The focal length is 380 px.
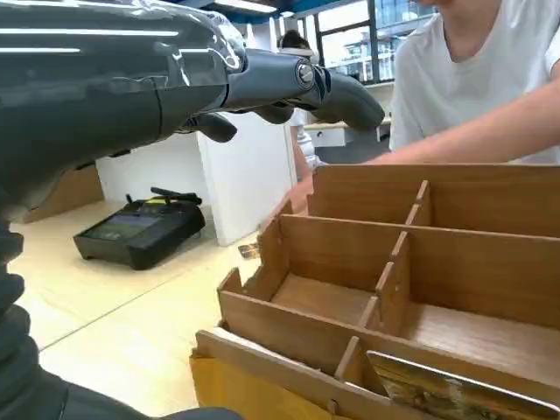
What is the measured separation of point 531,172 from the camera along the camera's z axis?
0.22 m

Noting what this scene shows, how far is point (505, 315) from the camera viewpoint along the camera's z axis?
8.23 inches

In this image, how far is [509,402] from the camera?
10.7 centimetres

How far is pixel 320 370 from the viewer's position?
0.682 feet

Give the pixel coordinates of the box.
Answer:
[430,280]

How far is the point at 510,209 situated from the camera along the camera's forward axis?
0.762 feet

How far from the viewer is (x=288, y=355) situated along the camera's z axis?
0.727ft

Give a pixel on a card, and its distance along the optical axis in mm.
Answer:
(458, 396), 122 mm

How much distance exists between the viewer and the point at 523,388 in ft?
0.47
